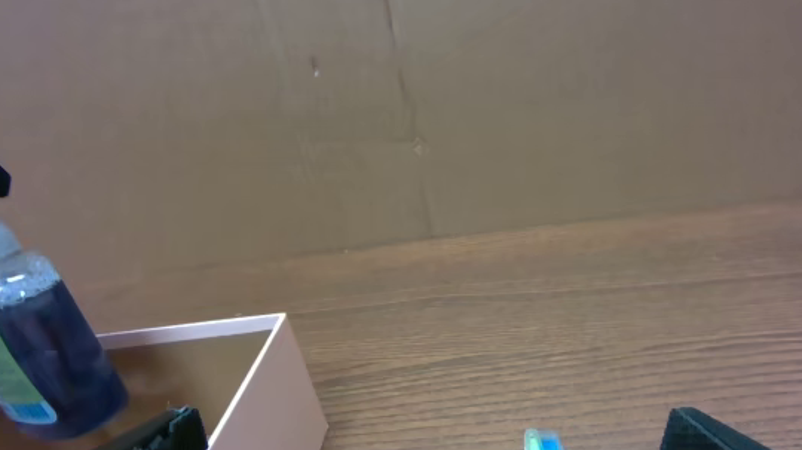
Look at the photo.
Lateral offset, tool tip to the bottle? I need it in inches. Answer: 8.6 inches to the left.
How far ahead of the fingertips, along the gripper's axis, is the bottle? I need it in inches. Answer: Approximately 5.7 inches.
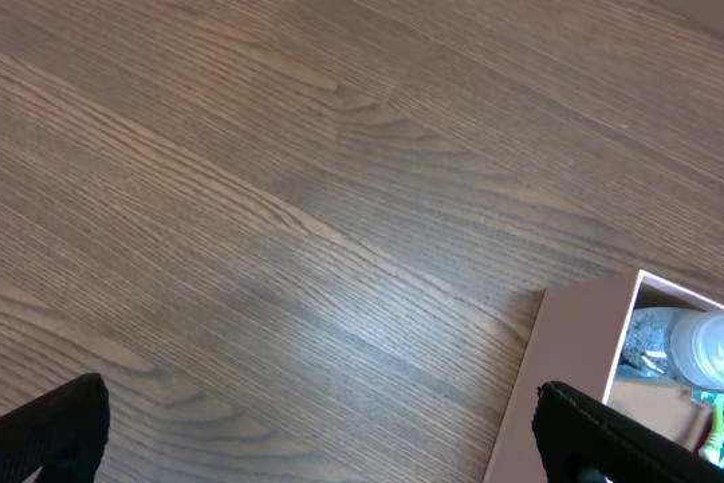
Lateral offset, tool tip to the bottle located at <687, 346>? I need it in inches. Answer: 8.0 inches to the right.
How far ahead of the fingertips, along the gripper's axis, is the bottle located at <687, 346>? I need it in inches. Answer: Approximately 4.8 inches.
